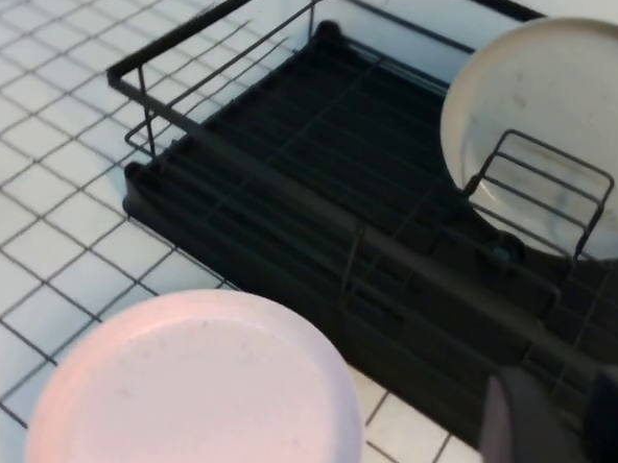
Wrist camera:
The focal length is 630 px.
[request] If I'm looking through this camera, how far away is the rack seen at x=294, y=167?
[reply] Estimated at 57.9 centimeters.
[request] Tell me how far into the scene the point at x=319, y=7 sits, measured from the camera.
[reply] About 70.9 centimeters from the camera.
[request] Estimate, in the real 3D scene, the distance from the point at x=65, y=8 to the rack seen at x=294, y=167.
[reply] Around 34.1 centimeters, point to point.
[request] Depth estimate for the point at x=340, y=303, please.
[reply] The point at x=340, y=303 sits about 45.4 centimeters away.
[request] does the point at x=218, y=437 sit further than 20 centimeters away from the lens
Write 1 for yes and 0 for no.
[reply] 1
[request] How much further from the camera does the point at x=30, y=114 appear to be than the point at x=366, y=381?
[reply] By about 13.3 centimeters.
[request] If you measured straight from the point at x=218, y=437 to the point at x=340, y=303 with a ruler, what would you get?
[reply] Somewhere around 12.5 centimeters.
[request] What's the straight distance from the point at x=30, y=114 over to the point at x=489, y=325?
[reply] I'd say 45.2 centimeters.
